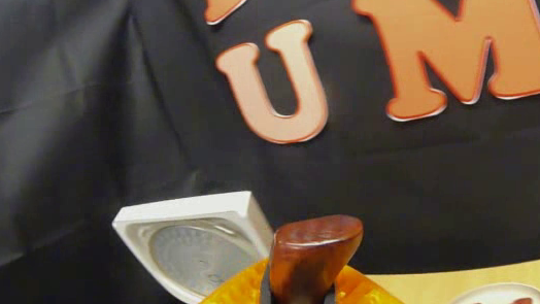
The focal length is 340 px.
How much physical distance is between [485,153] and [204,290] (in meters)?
0.593

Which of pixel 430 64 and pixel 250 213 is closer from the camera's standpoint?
pixel 250 213

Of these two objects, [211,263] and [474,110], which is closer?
[211,263]

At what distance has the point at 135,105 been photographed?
1.015 metres

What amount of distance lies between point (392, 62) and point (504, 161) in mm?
334

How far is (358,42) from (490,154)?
385 mm

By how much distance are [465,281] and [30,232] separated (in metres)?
1.000

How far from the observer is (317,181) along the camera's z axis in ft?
2.778

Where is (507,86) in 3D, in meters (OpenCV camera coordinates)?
(0.446, -0.127, 0.495)

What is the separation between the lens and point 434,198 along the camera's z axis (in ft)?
2.202

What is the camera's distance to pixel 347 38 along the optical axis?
652mm

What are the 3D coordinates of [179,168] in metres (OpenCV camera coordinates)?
(-0.304, 0.068, 1.092)

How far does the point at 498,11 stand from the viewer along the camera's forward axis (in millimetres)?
448

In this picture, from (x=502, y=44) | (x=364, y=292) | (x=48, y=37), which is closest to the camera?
(x=364, y=292)

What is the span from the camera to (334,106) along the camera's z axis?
0.736 metres

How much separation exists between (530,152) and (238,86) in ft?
2.458

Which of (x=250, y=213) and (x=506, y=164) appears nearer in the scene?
(x=250, y=213)

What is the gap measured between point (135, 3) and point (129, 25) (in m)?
0.095

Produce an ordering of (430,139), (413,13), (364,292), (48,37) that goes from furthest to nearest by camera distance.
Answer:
(48,37)
(430,139)
(413,13)
(364,292)

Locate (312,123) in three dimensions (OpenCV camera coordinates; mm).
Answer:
(103, -78, 793)

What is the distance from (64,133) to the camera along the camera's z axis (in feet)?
2.587

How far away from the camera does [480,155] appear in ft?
1.893

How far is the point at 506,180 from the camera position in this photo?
0.561 m
